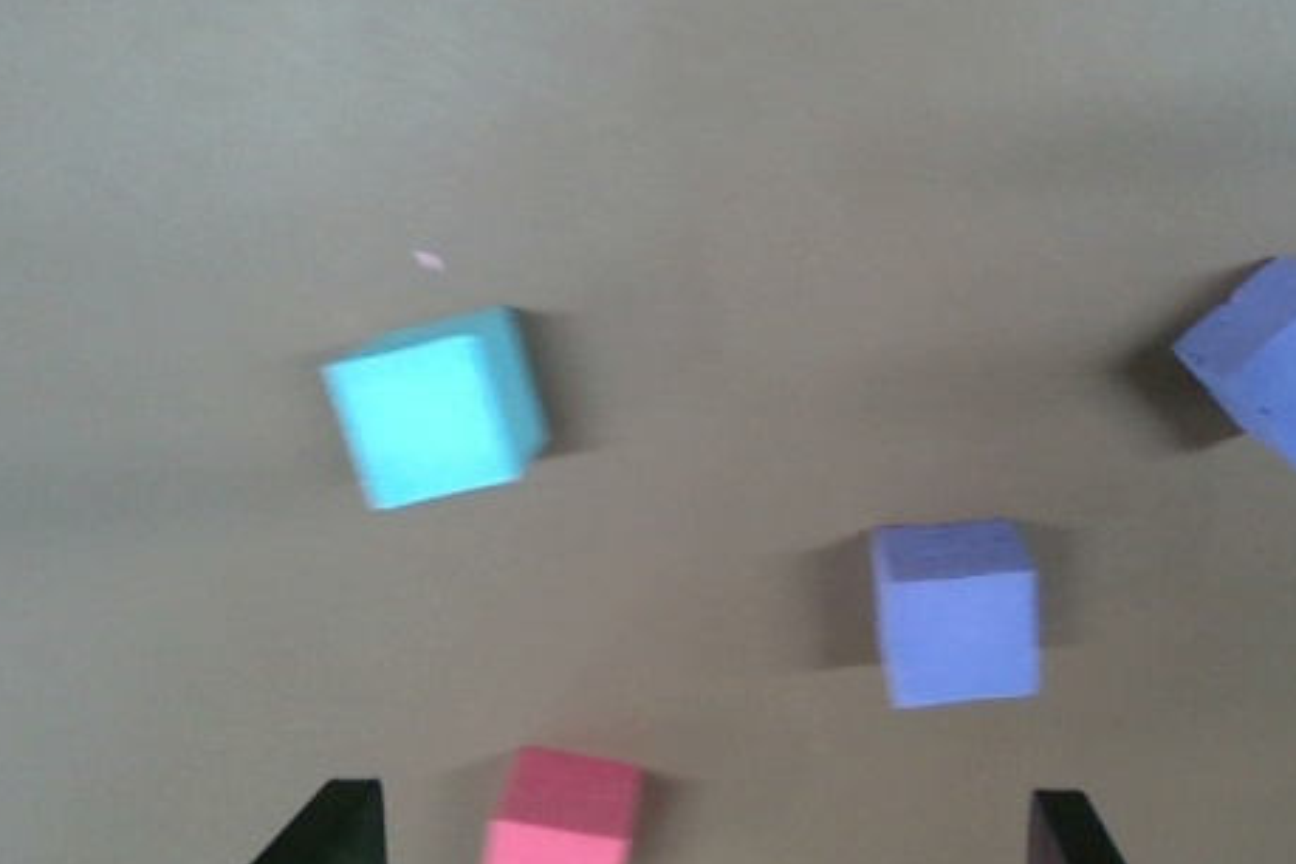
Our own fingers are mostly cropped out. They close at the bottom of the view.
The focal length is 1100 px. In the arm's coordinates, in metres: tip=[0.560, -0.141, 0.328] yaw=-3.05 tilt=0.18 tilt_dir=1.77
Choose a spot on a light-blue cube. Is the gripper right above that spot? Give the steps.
Light-blue cube: pixel (439, 410)
Where the gripper would land: (737, 369)
Gap right in the image ~ -0.116 m
Gap up in the image ~ -0.001 m
Image right, in the arm's axes = (cos(yaw), sin(yaw)) = (cos(-3.05), sin(-3.05)) = (-0.996, -0.091)
Image up, in the arm's axes = (-sin(yaw), cos(yaw)) = (0.091, -0.996)
Move = gap right * image right + gap up * image up = -0.116 * (-0.996, -0.091) + (-0.001) * (0.091, -0.996) = (0.115, 0.012) m
Target = tip + move = (0.560, -0.141) + (0.115, 0.012) = (0.675, -0.129) m
Length of the move = sqrt(0.115**2 + 0.012**2) = 0.116 m
Lined up (within 0.02 m)? 0.116 >= 0.02, so no
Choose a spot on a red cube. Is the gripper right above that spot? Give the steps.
Red cube: pixel (560, 845)
Where the gripper would land: (737, 369)
Gap right in the image ~ -0.085 m
Gap up in the image ~ -0.207 m
Image right, in the arm's axes = (cos(yaw), sin(yaw)) = (cos(-3.05), sin(-3.05)) = (-0.996, -0.091)
Image up, in the arm's axes = (-sin(yaw), cos(yaw)) = (0.091, -0.996)
Move = gap right * image right + gap up * image up = -0.085 * (-0.996, -0.091) + (-0.207) * (0.091, -0.996) = (0.066, 0.214) m
Target = tip + move = (0.560, -0.141) + (0.066, 0.214) = (0.626, 0.073) m
Length of the move = sqrt(0.066**2 + 0.214**2) = 0.224 m
Lined up (within 0.02 m)? 0.224 >= 0.02, so no
